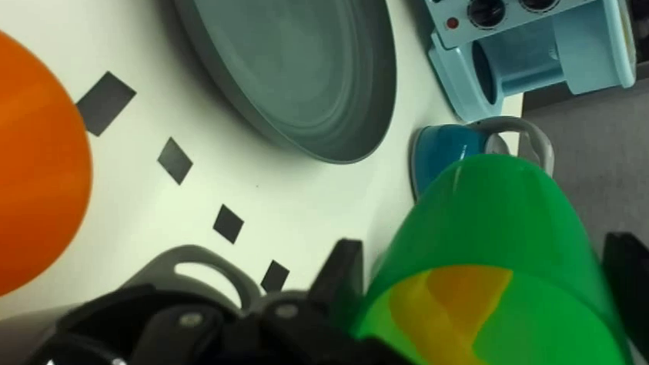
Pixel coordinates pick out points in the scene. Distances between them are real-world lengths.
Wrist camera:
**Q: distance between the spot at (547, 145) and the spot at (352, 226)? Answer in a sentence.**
Between the spot at (547, 145) and the spot at (352, 226), the distance is 23.6 centimetres.

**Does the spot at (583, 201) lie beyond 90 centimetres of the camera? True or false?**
True.

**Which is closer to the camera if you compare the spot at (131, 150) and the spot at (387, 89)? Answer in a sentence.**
Measured from the camera, the closer of the spot at (131, 150) and the spot at (387, 89) is the spot at (131, 150).

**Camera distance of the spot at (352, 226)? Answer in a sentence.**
The depth of the spot at (352, 226) is 45.1 centimetres.

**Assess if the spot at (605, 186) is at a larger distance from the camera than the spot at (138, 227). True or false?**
True.

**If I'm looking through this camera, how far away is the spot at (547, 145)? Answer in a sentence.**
Along the camera's viewing axis, the spot at (547, 145) is 55.1 centimetres out.

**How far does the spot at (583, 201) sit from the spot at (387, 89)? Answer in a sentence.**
The distance separating the spot at (387, 89) and the spot at (583, 201) is roughly 116.3 centimetres.

